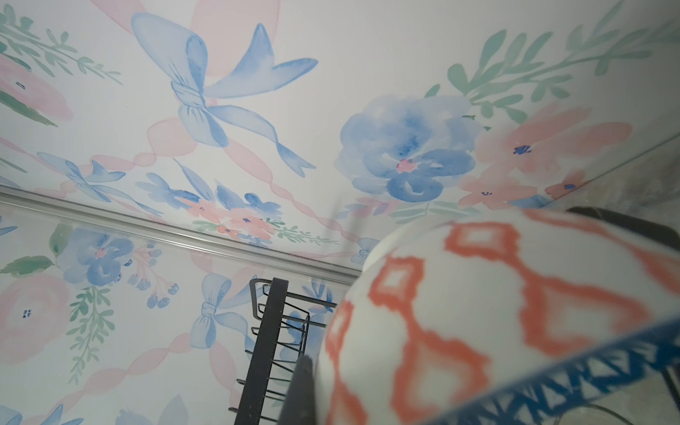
Prompt: Give an estimate of the distance between the spot at pixel (409, 81) and the spot at pixel (618, 34).
A. 16.2cm B. 11.5cm
Response: B. 11.5cm

Prompt: Measure the straight-line distance from the spot at pixel (93, 305) to the spot at pixel (2, 287).
A. 17.3cm B. 10.4cm
Response: A. 17.3cm

Prompt: Estimate the camera's range to the spot at pixel (91, 151).
A. 38.3cm B. 82.4cm
Response: A. 38.3cm

Prompt: What's the distance to the spot at pixel (459, 104) from the camera position?
A. 11.5cm B. 5.9cm C. 22.6cm
Response: C. 22.6cm

